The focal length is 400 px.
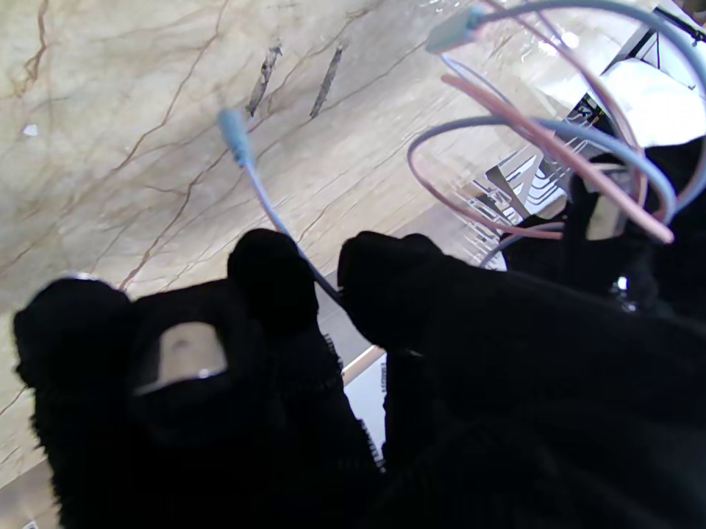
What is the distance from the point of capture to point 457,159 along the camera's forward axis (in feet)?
1.92

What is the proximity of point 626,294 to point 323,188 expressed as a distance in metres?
0.28

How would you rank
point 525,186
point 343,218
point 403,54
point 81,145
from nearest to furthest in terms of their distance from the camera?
point 81,145 < point 403,54 < point 343,218 < point 525,186

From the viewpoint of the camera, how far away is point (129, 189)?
0.20 metres

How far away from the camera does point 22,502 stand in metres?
0.37

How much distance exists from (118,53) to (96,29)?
0.039 feet

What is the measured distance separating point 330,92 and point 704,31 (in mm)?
1959

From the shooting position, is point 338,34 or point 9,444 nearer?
point 338,34

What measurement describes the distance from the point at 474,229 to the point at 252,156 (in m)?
0.64

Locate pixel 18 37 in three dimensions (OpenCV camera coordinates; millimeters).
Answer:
(-112, -76, 124)

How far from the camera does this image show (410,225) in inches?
26.64

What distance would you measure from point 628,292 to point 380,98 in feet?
0.83

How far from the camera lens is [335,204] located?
405 mm

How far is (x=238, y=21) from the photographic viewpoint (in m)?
0.18

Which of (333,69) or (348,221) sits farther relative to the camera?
(348,221)

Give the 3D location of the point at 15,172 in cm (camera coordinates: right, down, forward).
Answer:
(-14.0, -3.8, 15.5)

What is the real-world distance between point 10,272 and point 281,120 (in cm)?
17.1

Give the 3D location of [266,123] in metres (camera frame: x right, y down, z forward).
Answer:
(-0.054, -0.088, 0.245)

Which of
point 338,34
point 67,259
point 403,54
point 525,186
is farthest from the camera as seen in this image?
point 525,186

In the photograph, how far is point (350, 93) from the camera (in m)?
0.28

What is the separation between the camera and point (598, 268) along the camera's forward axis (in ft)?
0.37

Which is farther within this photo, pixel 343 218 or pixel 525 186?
pixel 525 186

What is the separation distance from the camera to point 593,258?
0.375 ft
